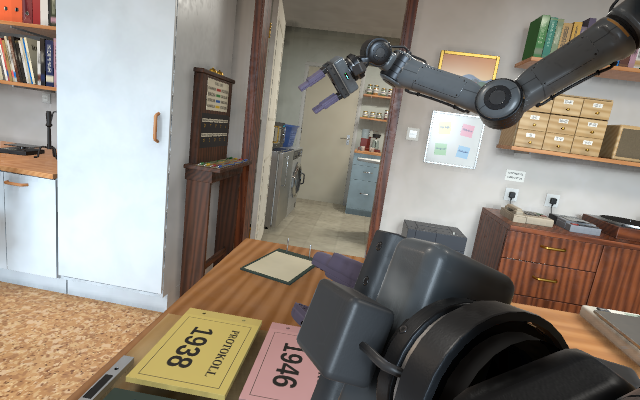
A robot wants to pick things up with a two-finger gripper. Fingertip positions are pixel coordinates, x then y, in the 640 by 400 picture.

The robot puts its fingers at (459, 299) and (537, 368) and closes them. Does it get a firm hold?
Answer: Yes

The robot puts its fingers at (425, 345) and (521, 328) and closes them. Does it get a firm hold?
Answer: No

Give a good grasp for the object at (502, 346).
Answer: [[437, 302], [536, 376]]

